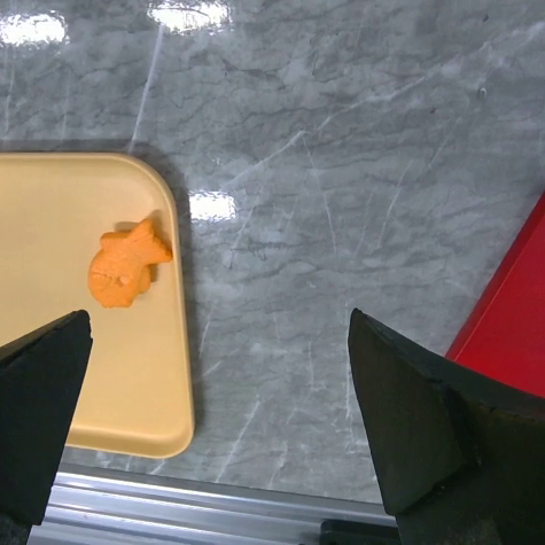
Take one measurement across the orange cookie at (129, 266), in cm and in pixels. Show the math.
True span ≈ 4.1 cm
Opposite edges: (102, 236), (148, 288)
Span in the image = √((148 − 102)² + (288 − 236)²) = 69 px
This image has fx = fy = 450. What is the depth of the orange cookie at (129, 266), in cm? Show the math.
Depth = focal length × true span ÷ span in the image = 450 × 4.1 ÷ 69 = 26.7 cm
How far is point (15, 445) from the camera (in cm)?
10.0
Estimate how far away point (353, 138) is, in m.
0.226
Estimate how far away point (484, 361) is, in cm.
26.1
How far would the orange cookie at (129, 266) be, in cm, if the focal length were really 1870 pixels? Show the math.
Depth = focal length × true span ÷ span in the image = 1870 × 4.1 ÷ 69 = 111.1 cm
